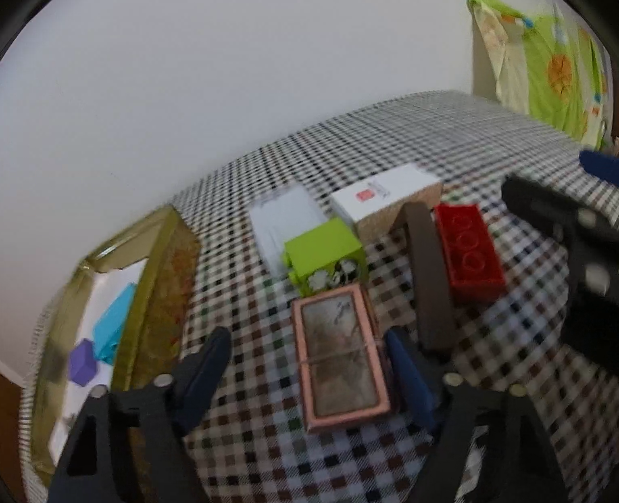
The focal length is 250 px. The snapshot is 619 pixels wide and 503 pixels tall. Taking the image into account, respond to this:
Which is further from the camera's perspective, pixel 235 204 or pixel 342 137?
pixel 342 137

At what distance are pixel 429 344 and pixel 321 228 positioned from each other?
0.094 m

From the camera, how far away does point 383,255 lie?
0.525 feet

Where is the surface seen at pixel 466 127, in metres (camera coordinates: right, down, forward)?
(0.216, -0.176, 0.263)

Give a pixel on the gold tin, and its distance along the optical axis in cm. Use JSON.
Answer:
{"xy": [160, 280], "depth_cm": 16.9}

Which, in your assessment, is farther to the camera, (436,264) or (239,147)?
(239,147)

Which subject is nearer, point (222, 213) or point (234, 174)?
point (222, 213)

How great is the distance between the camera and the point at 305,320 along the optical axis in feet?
0.415

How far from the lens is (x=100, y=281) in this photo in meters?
0.265

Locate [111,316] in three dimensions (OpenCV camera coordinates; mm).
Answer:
(-174, 53, 161)

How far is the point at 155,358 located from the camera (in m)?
0.133

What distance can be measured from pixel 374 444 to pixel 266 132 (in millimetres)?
439

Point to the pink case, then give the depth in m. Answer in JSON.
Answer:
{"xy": [340, 363], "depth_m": 0.103}

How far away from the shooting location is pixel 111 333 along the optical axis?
0.479ft

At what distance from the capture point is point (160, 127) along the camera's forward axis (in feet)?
1.045

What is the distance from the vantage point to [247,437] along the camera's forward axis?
103mm

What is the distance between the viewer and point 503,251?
13.0 centimetres

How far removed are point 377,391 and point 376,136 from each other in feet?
1.011

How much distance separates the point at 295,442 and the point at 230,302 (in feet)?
0.367
